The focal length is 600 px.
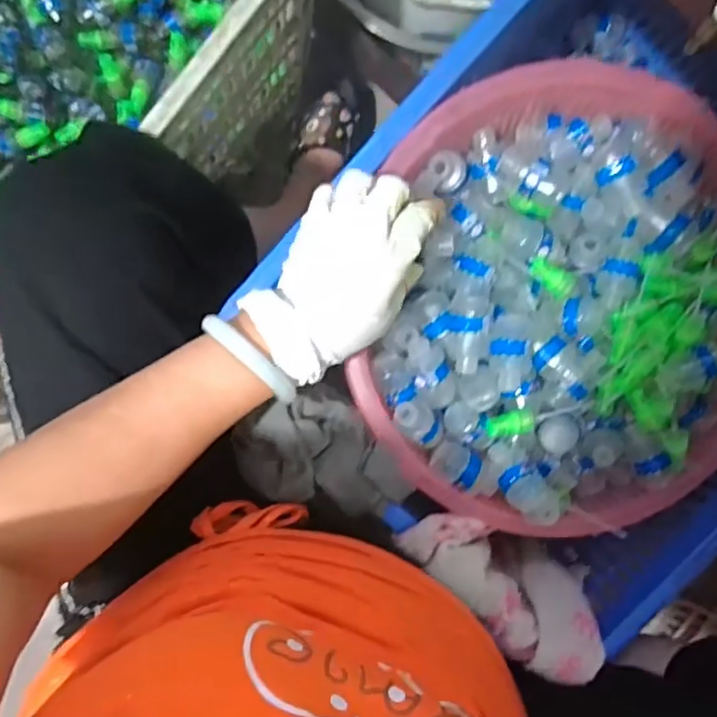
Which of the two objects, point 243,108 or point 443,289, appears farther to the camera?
point 243,108

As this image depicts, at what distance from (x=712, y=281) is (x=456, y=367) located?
22.7cm

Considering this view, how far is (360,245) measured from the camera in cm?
39.3

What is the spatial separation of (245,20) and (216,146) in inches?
7.29

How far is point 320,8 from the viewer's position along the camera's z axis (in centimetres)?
80.4

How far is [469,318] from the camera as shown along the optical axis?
17.14 inches

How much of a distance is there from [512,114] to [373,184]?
0.577 ft

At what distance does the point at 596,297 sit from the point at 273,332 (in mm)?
286

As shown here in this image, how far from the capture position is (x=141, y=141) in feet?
1.68

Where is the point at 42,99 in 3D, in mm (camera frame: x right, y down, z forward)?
(-363, -296, 751)

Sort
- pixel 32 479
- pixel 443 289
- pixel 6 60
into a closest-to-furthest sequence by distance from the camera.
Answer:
pixel 32 479 → pixel 443 289 → pixel 6 60

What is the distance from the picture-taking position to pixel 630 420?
0.50 metres

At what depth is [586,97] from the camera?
0.48 meters

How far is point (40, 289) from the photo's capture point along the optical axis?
397 mm

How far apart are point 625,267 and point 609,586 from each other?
28.3 cm

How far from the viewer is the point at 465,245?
1.562ft

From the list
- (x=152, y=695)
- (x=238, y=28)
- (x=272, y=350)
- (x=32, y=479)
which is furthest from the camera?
(x=238, y=28)

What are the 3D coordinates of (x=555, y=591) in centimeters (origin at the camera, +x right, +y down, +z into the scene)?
(17.3, 20.4, 50.2)

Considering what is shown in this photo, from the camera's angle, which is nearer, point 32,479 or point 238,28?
point 32,479

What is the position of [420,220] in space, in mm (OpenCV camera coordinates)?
(41, -87, 397)

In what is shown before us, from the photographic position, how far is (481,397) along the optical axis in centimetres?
45.2

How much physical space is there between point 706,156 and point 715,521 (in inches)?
11.90

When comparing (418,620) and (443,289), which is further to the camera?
(443,289)
